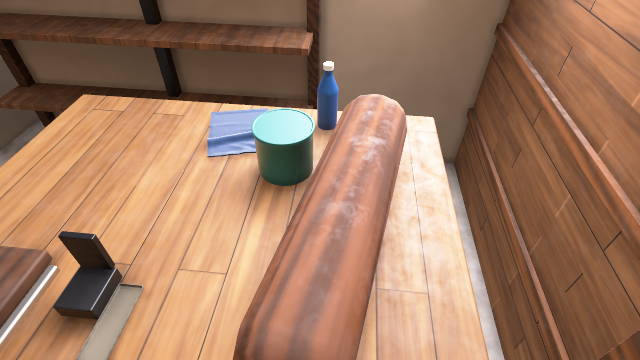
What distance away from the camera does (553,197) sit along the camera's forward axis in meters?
1.150

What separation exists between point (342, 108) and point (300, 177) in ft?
3.760

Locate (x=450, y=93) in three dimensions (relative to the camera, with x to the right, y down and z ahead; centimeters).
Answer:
(69.7, -46.2, 192.9)

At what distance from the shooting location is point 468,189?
193.9 centimetres

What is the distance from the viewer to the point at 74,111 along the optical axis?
4.159 feet

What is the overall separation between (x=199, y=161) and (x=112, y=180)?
239mm

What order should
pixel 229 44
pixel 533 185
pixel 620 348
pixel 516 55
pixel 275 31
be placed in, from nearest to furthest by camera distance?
pixel 620 348 → pixel 533 185 → pixel 516 55 → pixel 229 44 → pixel 275 31

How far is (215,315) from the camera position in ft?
2.392

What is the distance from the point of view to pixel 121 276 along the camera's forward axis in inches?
30.74

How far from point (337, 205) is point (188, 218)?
1.392 feet

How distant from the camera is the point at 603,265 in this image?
91.1 centimetres

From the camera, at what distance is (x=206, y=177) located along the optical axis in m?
1.027

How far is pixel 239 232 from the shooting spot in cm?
88.4

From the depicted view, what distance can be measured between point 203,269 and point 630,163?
1.021 m

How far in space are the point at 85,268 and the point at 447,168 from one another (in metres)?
1.947

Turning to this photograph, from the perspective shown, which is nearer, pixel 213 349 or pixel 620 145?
pixel 213 349

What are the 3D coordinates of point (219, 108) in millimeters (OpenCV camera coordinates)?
(-360, -256, 1292)

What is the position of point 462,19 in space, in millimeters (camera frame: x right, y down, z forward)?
(659, -743, 1671)

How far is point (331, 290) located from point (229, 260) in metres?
0.331

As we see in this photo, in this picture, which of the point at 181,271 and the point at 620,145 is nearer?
the point at 181,271

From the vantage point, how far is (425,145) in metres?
1.147

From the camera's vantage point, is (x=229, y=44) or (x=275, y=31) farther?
(x=275, y=31)

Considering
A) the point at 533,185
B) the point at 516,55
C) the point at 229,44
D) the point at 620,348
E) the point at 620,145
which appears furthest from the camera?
the point at 229,44
